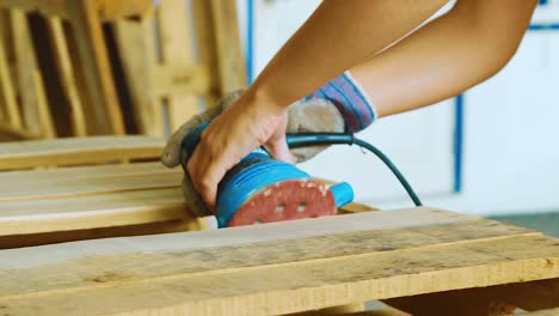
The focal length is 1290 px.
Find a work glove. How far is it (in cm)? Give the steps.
Location: (302, 117)
Edge pixels: (166, 165), (369, 98)
Size in the image = √((369 − 166)² + (165 − 98)²) = 214 px
Physical size ≈ 26.3 cm
Distance = focal length × physical size ÷ size in the image = 1290 × 26.3 ÷ 214 = 158.5 cm
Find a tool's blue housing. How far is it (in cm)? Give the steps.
Location: (253, 178)
Edge pixels: (183, 165), (352, 195)
Size in the image = √((352 − 183)² + (195 − 165)²) = 172 px
Physical size ≈ 18.4 cm
Distance = focal length × physical size ÷ size in the image = 1290 × 18.4 ÷ 172 = 138.0 cm
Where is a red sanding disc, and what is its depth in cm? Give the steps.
Location: (286, 202)
Edge pixels: (233, 216), (332, 195)
Size in the image = √((332 − 233)² + (216 − 195)²) = 101 px
Physical size ≈ 10.5 cm
Distance = focal length × physical size ÷ size in the image = 1290 × 10.5 ÷ 101 = 134.1 cm
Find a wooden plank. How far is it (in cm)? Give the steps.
Location: (30, 80)
Edge pixels: (16, 10), (41, 135)
Size in the image = √((41 − 16)² + (135 − 10)²) = 127 px
Physical size ≈ 30.0 cm
Distance = focal length × physical size ÷ size in the image = 1290 × 30.0 ÷ 127 = 304.7 cm
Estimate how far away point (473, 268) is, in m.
1.136
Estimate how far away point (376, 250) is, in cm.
117.8
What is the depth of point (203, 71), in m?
3.629
